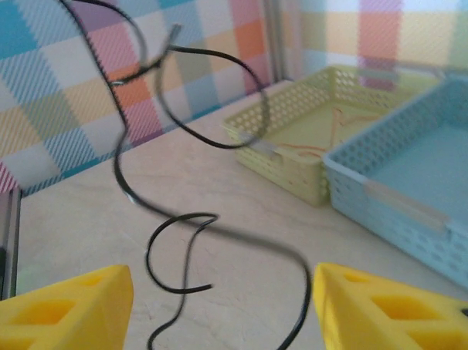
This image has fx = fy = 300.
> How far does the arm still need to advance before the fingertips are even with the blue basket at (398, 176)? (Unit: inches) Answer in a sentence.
Moving straight along its axis, the tool tip reaches the level of the blue basket at (398, 176) after 12.0 inches.
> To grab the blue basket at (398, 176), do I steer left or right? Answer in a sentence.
Horizontally, the blue basket at (398, 176) is offset from the gripper to the right.
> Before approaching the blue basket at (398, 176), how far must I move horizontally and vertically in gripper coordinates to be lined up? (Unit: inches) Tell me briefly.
You'd move 9.9 inches right and 5.0 inches down.
